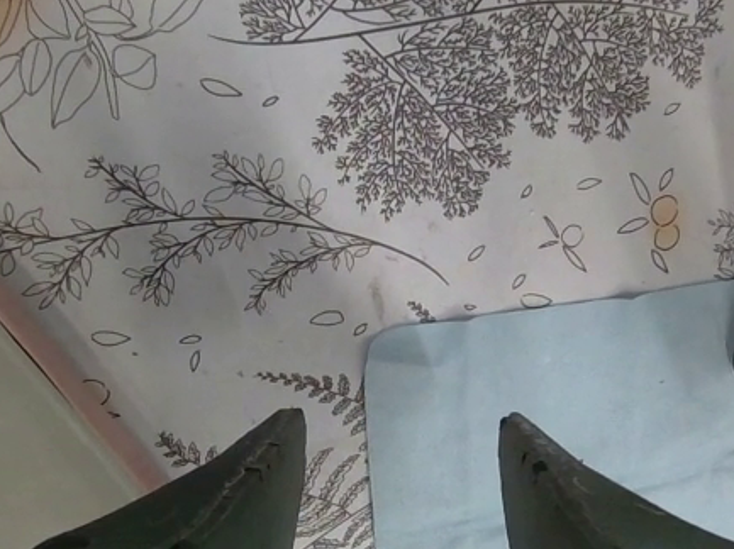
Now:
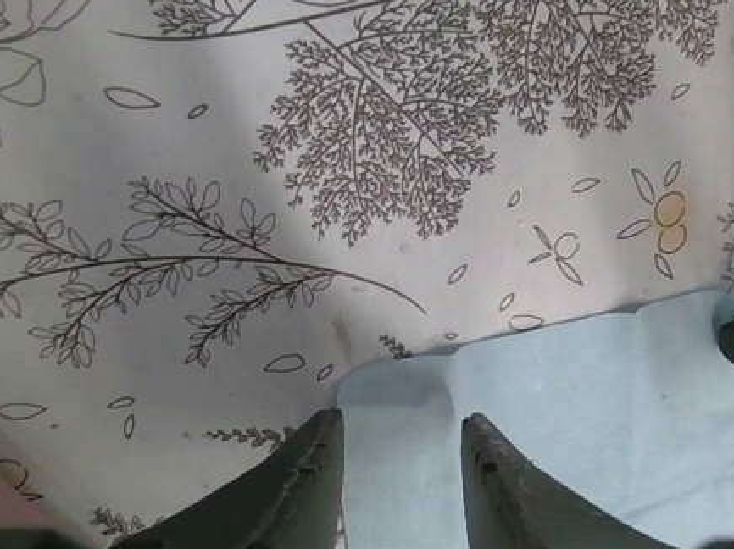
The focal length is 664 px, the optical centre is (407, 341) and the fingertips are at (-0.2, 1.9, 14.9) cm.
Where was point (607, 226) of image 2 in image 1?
[608, 221]
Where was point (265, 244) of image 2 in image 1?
[317, 214]
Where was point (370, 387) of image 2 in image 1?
[397, 347]
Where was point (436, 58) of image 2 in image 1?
[463, 70]
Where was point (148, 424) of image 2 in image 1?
[210, 360]
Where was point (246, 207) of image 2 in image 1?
[304, 182]
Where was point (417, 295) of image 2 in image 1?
[442, 268]
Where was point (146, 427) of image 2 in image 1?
[208, 363]
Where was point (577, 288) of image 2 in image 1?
[581, 274]
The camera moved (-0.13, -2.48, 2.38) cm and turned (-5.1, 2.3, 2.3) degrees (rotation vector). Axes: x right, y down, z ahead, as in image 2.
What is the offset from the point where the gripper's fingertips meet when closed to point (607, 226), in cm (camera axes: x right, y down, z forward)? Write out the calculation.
Same point in image 1: (608, 221)
Lens distortion: small
Corrected for the turn = (608, 221) rotated by (5.1, -2.3, -2.3) degrees = (577, 153)
Shift in y = 153 - 226 = -73 px
Pixels from centre = 153 - 341 = -188 px
Depth = (focal length * move down - pixels from centre * move ahead) / shift = (664 * (-2.48) - (-188) * 2.38) / (-73) = (-1646.72 - (-447.44)) / (-73) = -1199.28 / (-73) = 16.4 cm
Right of the camera = (x - centre x) * depth / focal length = (607 - 407) * 16.4 / 664 = 4.9 cm
Down from the camera = (y - centre y) * depth / focal length = (226 - 341) * 16.4 / 664 = -2.8 cm
Offset = (right, down, depth) - fingertips = (4.9, -2.8, 16.4) - (-0.2, 1.9, 14.9) = (5.1, -4.7, 1.5) cm
Between the fingers? no
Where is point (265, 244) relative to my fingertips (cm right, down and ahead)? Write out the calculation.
Same point in image 1: (317, 214)
Lens distortion: small
Corrected for the turn = (317, 214) rotated by (5.1, -2.3, -2.3) degrees = (281, 155)
Shift in y = 155 - 244 = -89 px
Pixels from centre = 155 - 341 = -186 px
Depth = (focal length * move down - pixels from centre * move ahead) / shift = (664 * (-2.48) - (-186) * 2.38) / (-89) = (-1646.72 - (-442.68)) / (-89) = -1204.04 / (-89) = 13.5 cm
Right of the camera = (x - centre x) * depth / focal length = (265 - 407) * 13.5 / 664 = -2.9 cm
Down from the camera = (y - centre y) * depth / focal length = (244 - 341) * 13.5 / 664 = -2.0 cm
Offset = (right, down, depth) - fingertips = (-2.9, -2.0, 13.5) - (-0.2, 1.9, 14.9) = (-2.7, -3.9, -1.4) cm
Between the fingers? no
